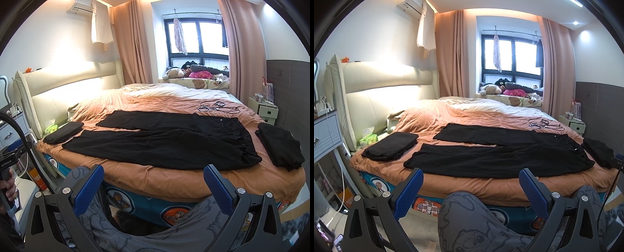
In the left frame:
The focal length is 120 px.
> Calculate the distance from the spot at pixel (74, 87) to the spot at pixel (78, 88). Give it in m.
0.042 m.
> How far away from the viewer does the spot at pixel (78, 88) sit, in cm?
98.5 cm.
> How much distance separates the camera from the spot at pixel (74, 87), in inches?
37.3 in.
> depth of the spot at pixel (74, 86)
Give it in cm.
94.7 cm.
